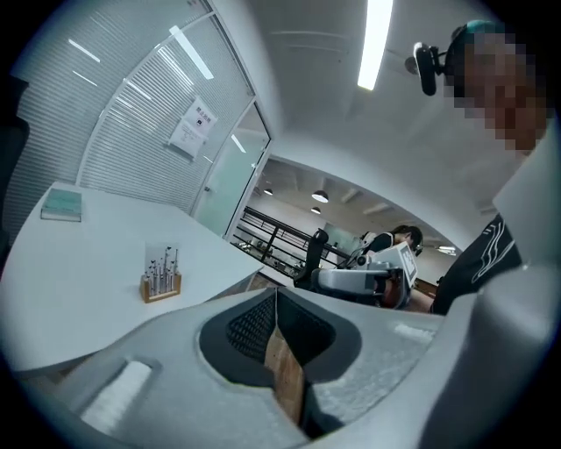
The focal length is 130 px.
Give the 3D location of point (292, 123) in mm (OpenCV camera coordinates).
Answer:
(271, -2033, 2309)

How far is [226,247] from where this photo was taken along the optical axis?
30.85 inches

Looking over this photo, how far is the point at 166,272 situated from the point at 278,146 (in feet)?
8.500

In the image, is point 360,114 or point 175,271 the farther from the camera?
point 360,114

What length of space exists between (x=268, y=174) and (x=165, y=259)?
16.117 feet

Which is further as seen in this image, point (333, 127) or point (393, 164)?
point (333, 127)

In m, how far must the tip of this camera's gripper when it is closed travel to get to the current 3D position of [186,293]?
0.362

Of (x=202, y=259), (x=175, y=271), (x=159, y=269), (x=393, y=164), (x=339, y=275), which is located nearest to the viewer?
(x=339, y=275)

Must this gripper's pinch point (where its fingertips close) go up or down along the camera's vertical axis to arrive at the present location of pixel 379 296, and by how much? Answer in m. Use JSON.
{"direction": "down", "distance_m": 0.049}

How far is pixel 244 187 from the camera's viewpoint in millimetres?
2158

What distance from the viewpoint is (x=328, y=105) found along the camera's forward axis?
2.005 m

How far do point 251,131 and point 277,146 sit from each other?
74.0 centimetres

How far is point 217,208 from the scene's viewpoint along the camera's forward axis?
1801 millimetres

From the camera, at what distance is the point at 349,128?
2.043m

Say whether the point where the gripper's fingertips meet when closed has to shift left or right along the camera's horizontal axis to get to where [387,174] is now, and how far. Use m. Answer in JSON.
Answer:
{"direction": "right", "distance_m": 1.853}

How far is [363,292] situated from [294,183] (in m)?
4.945

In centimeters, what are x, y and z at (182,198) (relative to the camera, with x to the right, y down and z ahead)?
(-94.4, -24.1, 112.3)

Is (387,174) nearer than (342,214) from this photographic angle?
Yes

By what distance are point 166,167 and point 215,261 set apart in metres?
0.944

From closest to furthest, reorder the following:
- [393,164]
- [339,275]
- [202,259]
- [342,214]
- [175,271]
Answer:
[339,275], [175,271], [202,259], [393,164], [342,214]

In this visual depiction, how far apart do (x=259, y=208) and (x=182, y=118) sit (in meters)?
4.271

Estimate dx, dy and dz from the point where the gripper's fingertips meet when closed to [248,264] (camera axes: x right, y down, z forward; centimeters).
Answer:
(-17.5, 17.2, 58.5)

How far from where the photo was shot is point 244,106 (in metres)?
1.229

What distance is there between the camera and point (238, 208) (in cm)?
219.6

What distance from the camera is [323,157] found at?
210.4cm

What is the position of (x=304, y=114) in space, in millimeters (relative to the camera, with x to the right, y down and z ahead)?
(531, -2259, 2267)

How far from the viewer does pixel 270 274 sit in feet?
6.835
